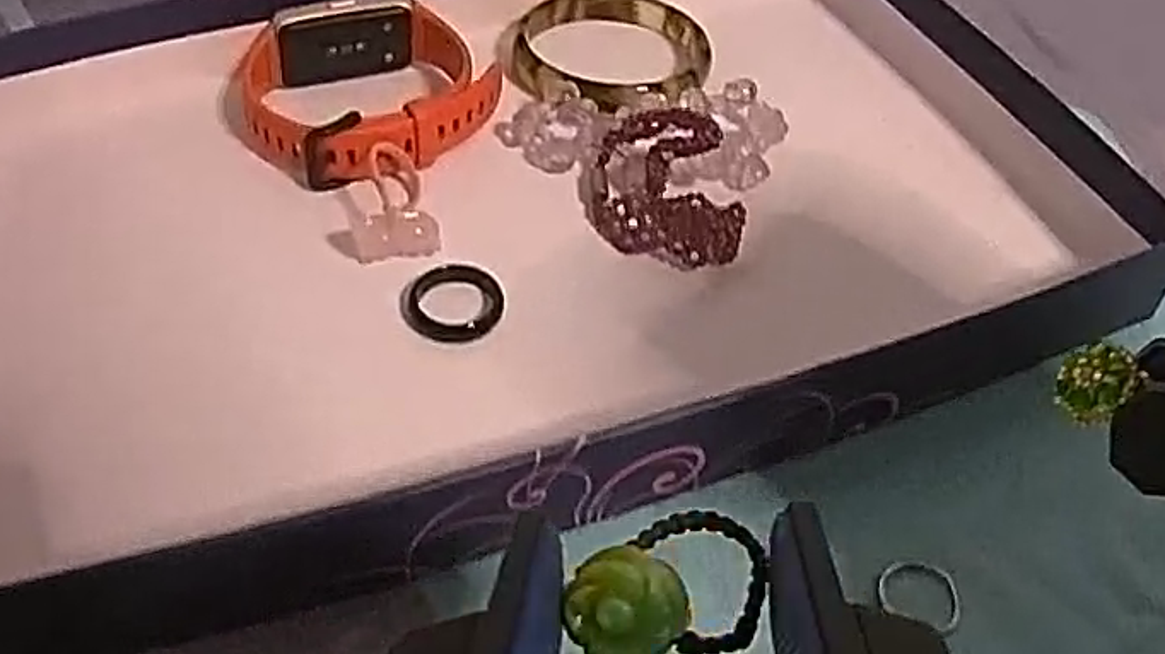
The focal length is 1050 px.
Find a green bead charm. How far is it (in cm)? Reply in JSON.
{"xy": [627, 605], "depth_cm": 12.0}
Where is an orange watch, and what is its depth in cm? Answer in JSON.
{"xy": [371, 35], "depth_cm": 29.7}
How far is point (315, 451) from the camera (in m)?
0.209
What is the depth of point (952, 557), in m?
0.210
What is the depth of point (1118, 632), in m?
0.197
